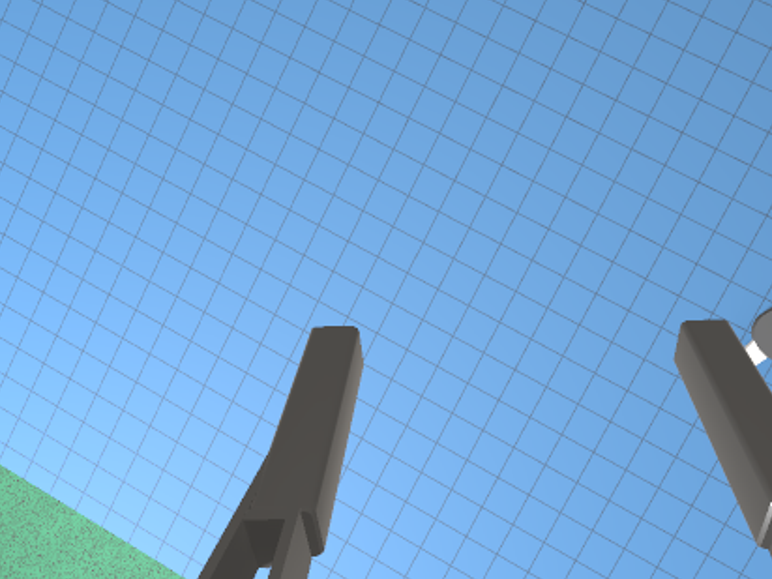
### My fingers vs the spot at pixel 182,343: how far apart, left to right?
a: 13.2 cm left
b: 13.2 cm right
a: 13.2 cm left

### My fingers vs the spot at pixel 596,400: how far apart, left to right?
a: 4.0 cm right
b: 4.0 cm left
a: 4.0 cm right

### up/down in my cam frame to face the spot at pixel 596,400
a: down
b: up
a: down

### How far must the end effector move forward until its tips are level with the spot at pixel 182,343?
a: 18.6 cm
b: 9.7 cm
b: 9.7 cm

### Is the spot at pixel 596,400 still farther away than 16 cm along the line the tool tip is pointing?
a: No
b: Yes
a: No

